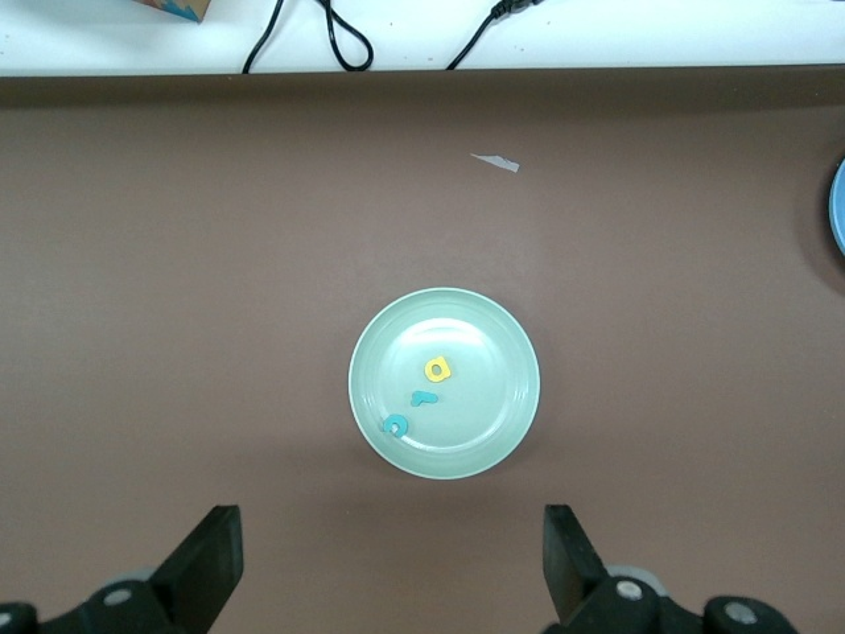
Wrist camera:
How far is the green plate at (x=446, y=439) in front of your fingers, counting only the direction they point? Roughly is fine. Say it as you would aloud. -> fifteen inches
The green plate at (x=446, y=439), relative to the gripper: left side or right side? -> right
